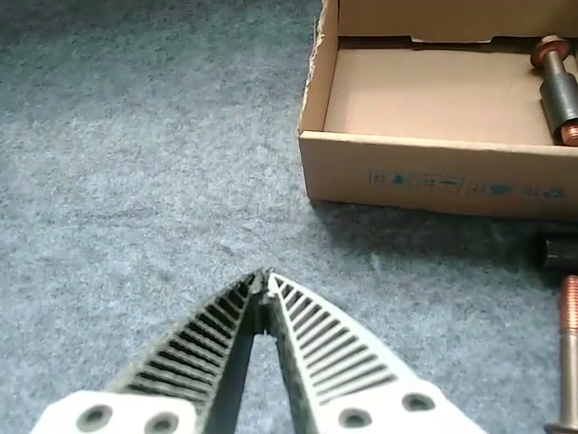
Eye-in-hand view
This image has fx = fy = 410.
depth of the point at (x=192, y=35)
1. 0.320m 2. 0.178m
1
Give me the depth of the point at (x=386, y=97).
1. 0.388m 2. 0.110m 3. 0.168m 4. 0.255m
4
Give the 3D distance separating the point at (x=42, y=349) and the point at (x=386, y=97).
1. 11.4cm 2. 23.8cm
2
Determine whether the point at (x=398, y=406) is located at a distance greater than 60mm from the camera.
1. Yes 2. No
1
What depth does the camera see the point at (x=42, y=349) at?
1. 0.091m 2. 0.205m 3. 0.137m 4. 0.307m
2
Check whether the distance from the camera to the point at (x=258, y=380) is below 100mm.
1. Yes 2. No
2
